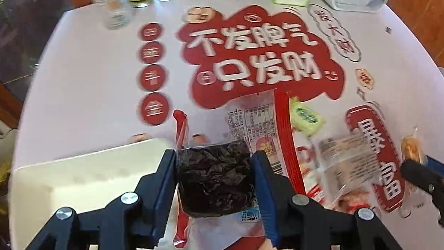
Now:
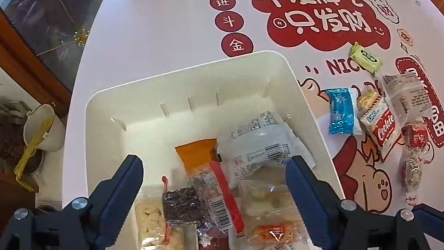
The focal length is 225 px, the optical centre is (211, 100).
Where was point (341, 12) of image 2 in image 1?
[285, 56]
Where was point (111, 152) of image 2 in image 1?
[38, 214]
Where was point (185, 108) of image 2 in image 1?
[98, 180]
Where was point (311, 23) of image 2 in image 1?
[245, 74]
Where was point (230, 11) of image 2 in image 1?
[155, 64]
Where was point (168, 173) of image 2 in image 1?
hidden
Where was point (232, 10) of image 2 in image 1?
[158, 62]
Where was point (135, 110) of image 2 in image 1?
[53, 180]
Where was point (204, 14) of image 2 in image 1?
[128, 69]
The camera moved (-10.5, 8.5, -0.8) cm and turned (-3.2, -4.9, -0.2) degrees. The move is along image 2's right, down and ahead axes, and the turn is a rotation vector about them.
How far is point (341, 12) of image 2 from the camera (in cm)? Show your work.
Same point in image 1: (285, 56)
Lens distortion: too large to triangulate
Depth ≈ 40.9 cm
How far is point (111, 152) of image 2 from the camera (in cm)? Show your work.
Same point in image 1: (38, 214)
Lens distortion: too large to triangulate
Depth ≈ 25.5 cm
